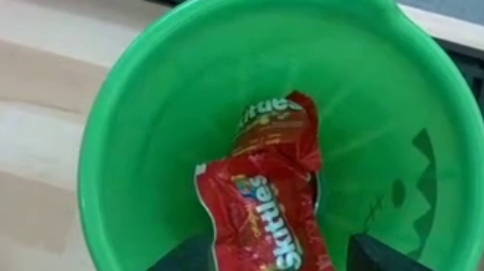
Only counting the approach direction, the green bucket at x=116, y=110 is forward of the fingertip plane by 0.10 m.
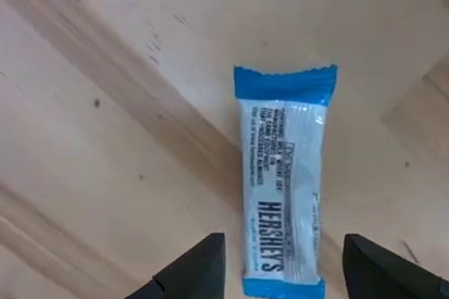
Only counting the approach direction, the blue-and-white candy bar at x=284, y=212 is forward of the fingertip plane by 0.02 m.
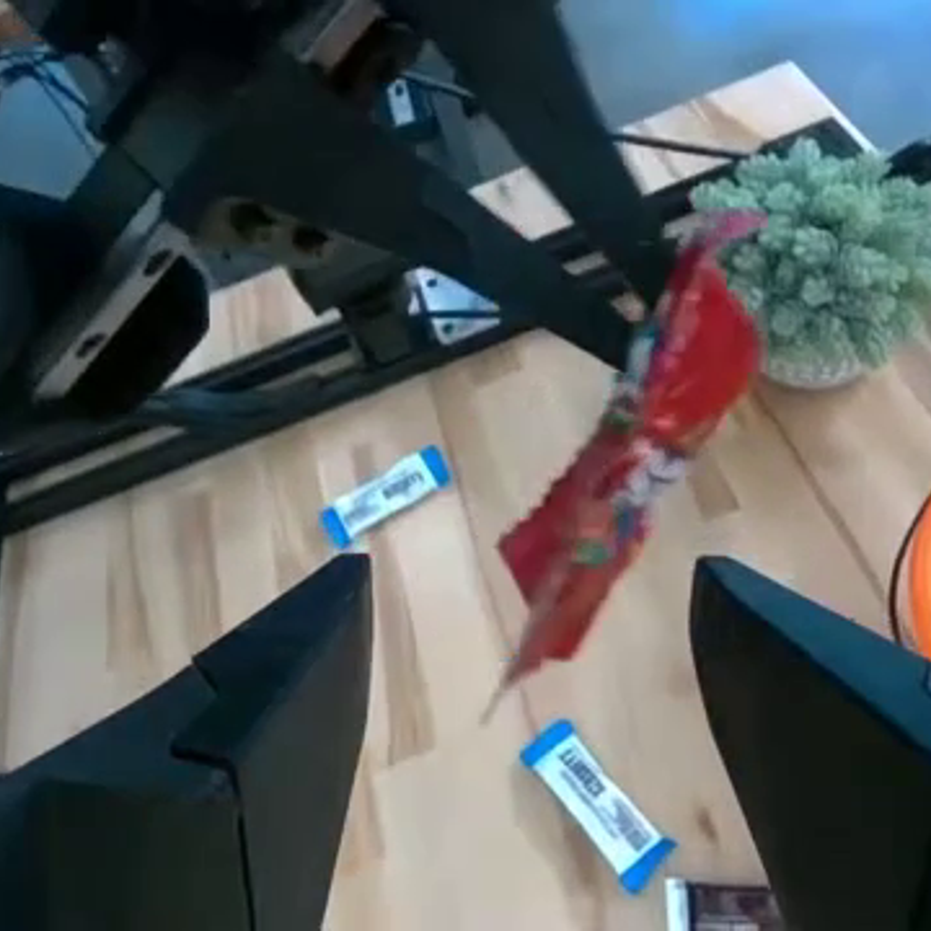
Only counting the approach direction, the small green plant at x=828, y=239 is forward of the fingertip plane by 0.38 m.
